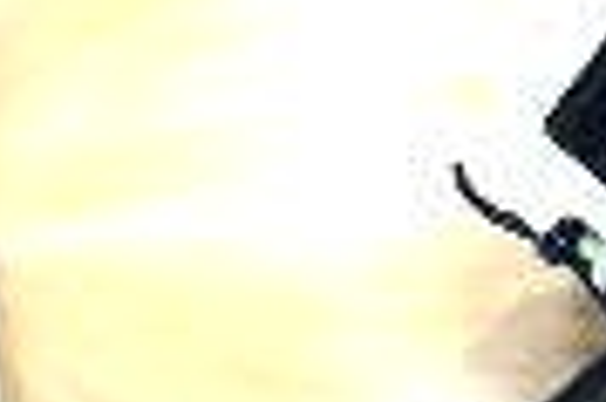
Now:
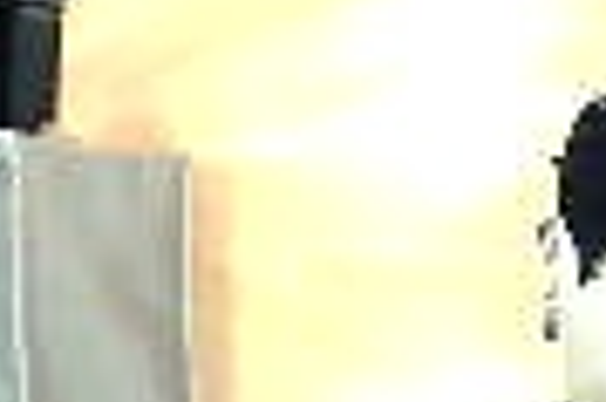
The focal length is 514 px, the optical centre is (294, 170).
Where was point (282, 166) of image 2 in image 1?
[40, 271]
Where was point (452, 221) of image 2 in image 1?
[175, 372]
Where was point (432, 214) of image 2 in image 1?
[156, 358]
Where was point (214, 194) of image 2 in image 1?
[2, 293]
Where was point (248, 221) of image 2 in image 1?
[27, 329]
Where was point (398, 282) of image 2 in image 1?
out of view
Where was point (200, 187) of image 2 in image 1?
out of view
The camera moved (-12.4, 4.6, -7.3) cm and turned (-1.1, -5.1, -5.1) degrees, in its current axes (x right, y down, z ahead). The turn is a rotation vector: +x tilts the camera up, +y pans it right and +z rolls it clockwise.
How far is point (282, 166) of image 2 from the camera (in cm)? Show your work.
Match in image 1: (40, 271)
Lens distortion: too large to triangulate
Depth ≈ 37.7 cm
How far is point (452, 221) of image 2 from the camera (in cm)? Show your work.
Match in image 1: (175, 372)
Lens distortion: too large to triangulate
Depth ≈ 27.5 cm
